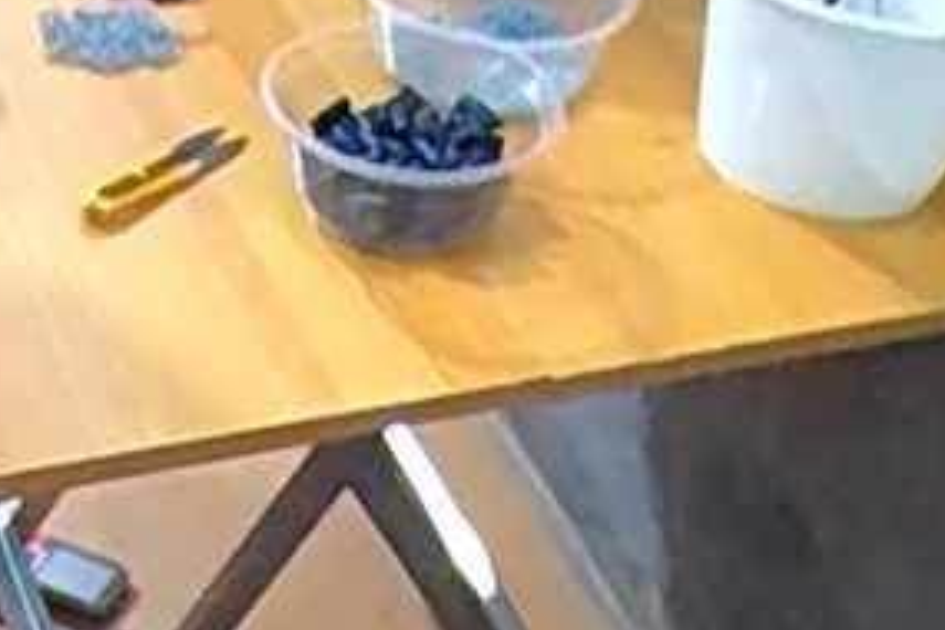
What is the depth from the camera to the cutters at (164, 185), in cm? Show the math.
Edge pixels: (83, 224), (239, 131)
True size across the line of sight ≈ 9.0 cm
Size in the image = √((239 - 83)² + (224 - 131)²) = 182 px
Focal length ≈ 1860 px
Distance = focal length · true size / size in the image = 1860 · 9.0 / 182 = 92.0 cm
